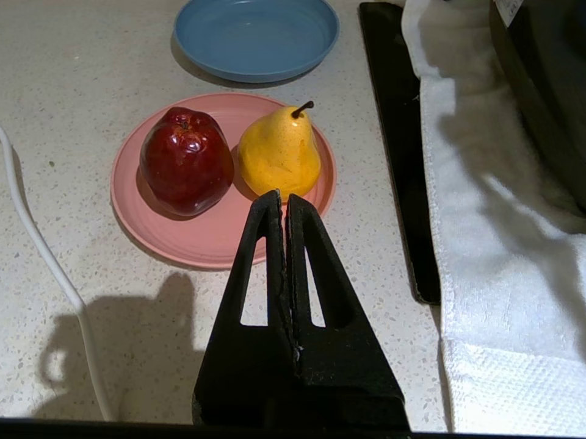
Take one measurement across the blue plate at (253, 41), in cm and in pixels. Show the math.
True size ~ 17.3 cm
Edge pixels: (177, 41), (335, 41)
Apparent size = 335 - 177 = 158 px
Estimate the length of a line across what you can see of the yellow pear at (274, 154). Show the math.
True size ~ 5.8 cm
Edge pixels: (238, 159), (316, 149)
Apparent size = sqrt((316 - 238)**2 + (159 - 149)**2) = 79 px
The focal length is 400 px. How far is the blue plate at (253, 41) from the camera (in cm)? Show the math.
Depth = focal length * true size / apparent size = 400 * 17.3 / 158 = 43.8 cm
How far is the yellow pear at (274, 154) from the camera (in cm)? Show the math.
Depth = focal length * true size / apparent size = 400 * 5.8 / 79 = 29.4 cm
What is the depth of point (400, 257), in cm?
30.8
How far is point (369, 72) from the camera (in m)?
0.43
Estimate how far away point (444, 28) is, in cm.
45.1
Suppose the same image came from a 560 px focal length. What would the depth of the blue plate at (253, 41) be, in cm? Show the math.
Depth = focal length * true size / apparent size = 560 * 17.3 / 158 = 61.3 cm
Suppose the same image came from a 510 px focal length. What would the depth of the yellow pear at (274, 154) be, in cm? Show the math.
Depth = focal length * true size / apparent size = 510 * 5.8 / 79 = 37.4 cm
